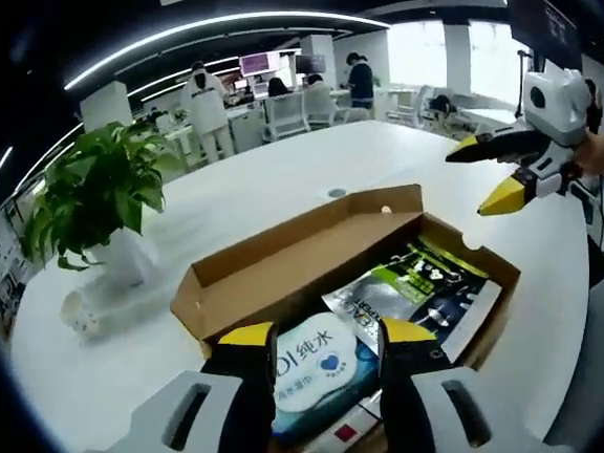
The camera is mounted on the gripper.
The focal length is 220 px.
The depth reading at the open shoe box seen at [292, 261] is 11.2 inches.
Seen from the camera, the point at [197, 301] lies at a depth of 9.2 inches.
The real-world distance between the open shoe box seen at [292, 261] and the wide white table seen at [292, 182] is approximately 13.0 inches.
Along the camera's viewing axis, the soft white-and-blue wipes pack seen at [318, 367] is 6.1 inches out.
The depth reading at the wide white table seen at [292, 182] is 22.6 inches.
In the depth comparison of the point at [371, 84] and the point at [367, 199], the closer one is the point at [367, 199].
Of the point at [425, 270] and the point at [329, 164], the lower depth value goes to the point at [425, 270].
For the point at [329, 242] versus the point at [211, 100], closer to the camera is the point at [329, 242].
